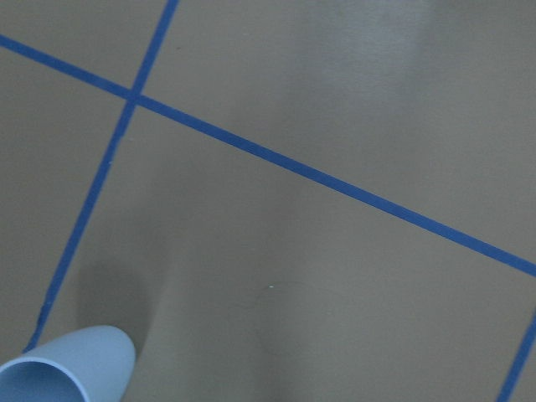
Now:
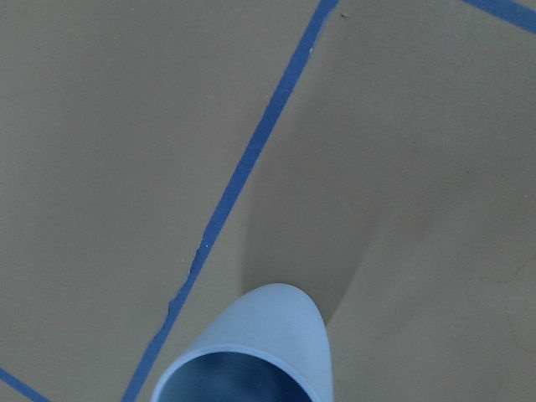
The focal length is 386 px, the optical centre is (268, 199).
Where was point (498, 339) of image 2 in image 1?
[251, 346]
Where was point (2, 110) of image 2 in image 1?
out of view
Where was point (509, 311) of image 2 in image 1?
[254, 326]
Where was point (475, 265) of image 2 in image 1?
[230, 299]
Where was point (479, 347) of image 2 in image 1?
[241, 353]
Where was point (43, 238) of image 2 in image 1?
out of view
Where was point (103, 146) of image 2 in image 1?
out of view
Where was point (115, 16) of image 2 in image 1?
out of view
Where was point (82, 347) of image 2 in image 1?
out of view
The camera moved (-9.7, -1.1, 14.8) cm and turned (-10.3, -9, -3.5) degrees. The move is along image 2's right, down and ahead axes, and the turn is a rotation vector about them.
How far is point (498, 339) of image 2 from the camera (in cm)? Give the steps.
In image 1: (251, 346)
Lens distortion: small
Corrected for the turn = (251, 346) rotated by (10.3, 9, 3.5) degrees = (305, 272)
Shift in x = 305 - 498 = -193 px
Pixels from centre = 305 - 268 = 37 px
Depth = (focal length * move right - pixels from centre * move ahead) / shift = (386 * (-9.7) - 37 * 14.8) / (-193) = (-3744.2 - 547.6) / (-193) = -4291.8 / (-193) = 22.2 cm
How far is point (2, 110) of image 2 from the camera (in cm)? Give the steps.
In image 1: out of view, so can't triangulate
Depth by eye ≈ 26.0 cm
